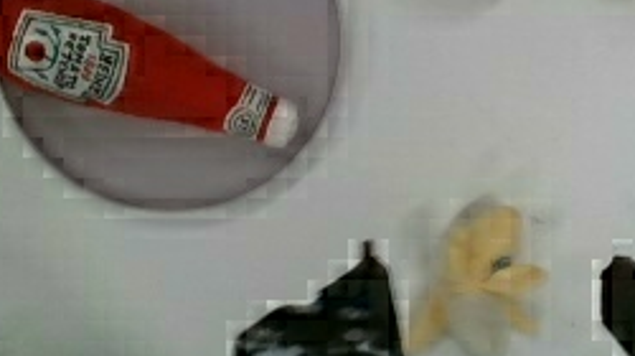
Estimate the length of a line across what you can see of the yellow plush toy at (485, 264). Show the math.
True size ≈ 10.7 cm
Edge pixels: (469, 352), (497, 205)
Size in the image = √((497 − 469)² + (352 − 205)²) = 150 px
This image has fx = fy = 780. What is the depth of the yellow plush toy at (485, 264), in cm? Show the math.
Depth = focal length × true size ÷ size in the image = 780 × 10.7 ÷ 150 = 55.6 cm
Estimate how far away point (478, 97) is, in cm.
56.5
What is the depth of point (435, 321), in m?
0.562
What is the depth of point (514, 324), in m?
0.564
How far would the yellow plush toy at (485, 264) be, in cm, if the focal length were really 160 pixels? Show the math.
Depth = focal length × true size ÷ size in the image = 160 × 10.7 ÷ 150 = 11.4 cm
